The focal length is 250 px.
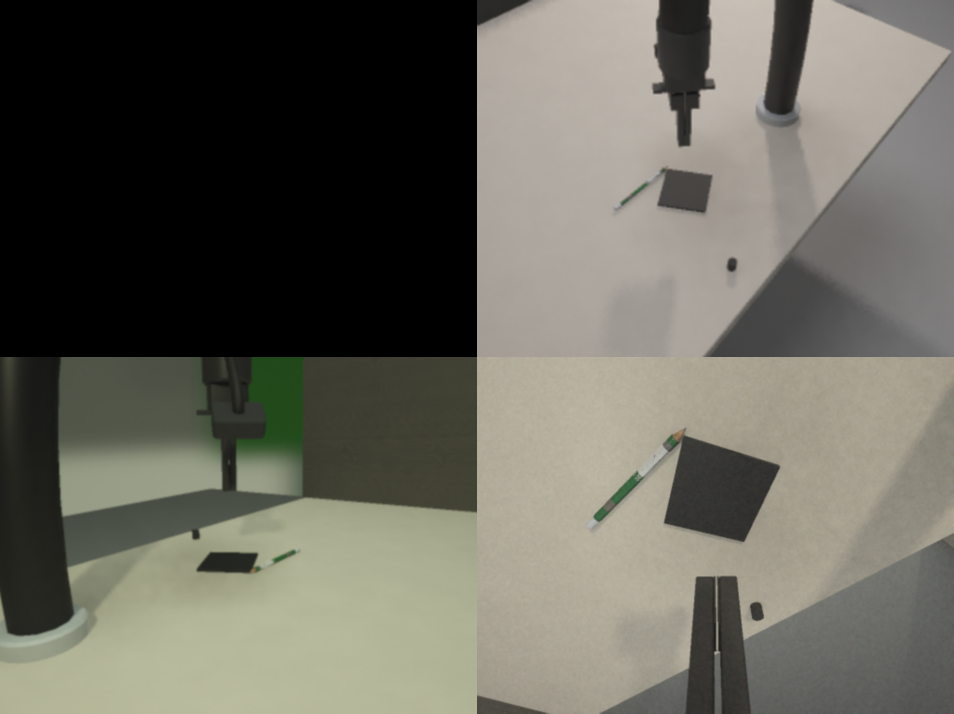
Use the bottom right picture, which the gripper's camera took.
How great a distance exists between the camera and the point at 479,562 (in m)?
0.26

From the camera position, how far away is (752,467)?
0.666ft

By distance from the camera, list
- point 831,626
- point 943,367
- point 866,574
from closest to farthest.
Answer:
point 943,367
point 866,574
point 831,626

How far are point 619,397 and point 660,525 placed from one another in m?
0.11

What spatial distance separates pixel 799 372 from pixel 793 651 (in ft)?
6.63

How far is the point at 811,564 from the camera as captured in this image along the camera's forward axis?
0.28 metres

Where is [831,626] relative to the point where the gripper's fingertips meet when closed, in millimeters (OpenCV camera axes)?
(790, 590, 1545)

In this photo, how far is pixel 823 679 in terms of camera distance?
2.15m

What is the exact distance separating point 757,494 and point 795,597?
0.16 metres

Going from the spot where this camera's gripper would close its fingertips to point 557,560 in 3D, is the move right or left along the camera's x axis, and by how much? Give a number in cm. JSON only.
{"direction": "left", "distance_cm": 17.0}

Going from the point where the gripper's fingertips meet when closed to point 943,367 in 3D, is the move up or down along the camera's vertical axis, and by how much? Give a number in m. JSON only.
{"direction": "up", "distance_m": 0.146}

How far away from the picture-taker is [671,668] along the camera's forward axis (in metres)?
0.41

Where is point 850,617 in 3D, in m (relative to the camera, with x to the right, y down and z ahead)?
(0.896, 0.545, 1.620)

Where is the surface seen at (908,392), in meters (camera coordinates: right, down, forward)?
(0.141, -0.104, 0.179)

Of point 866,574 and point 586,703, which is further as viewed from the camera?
point 586,703

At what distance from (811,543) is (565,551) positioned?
10.15 inches

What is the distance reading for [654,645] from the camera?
368mm

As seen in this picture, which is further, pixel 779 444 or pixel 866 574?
pixel 866 574

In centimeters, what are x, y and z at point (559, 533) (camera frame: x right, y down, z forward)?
(-15.4, -0.1, 24.3)

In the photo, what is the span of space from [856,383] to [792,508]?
10.5 cm

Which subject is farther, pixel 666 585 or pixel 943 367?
pixel 666 585

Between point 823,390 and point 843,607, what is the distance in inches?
65.27

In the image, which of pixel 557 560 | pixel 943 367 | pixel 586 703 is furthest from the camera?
pixel 586 703

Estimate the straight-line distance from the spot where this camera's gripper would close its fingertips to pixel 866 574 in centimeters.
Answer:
24.5

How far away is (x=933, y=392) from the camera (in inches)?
7.06

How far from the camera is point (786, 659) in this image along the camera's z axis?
1923 mm

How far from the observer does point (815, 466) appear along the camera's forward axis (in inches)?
8.26
